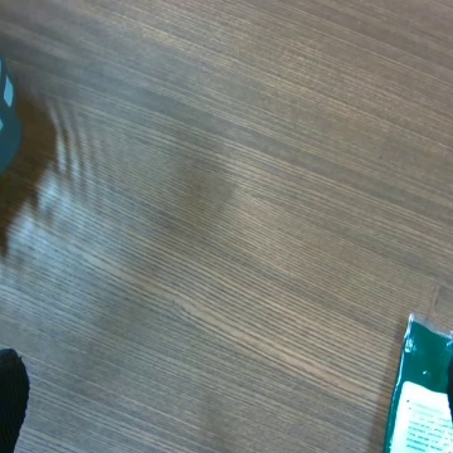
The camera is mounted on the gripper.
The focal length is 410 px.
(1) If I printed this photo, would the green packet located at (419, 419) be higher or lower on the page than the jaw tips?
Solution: Lower.
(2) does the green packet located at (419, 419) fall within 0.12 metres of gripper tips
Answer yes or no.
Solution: No.
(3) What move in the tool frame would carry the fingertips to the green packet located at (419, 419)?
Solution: 0.115 metres to the right / 0.152 metres down / 0.108 metres forward.
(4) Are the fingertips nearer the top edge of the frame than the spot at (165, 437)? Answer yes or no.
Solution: Yes.
